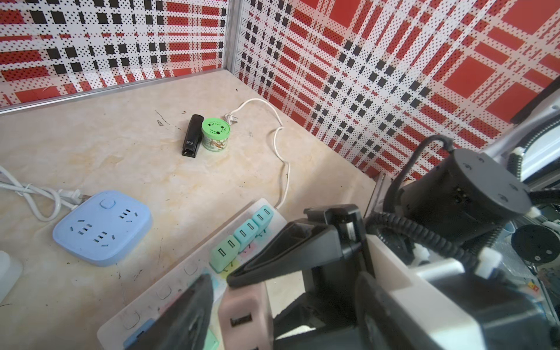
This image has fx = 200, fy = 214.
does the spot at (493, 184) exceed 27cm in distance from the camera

no

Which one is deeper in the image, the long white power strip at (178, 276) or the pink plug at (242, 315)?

I think the long white power strip.

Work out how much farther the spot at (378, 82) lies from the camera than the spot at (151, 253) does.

Around 26.8cm deeper.

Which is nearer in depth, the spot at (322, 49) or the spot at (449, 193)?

That's the spot at (449, 193).

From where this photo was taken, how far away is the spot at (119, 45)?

I'd estimate 52.9cm.

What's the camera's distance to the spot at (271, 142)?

It's about 61.1cm away.

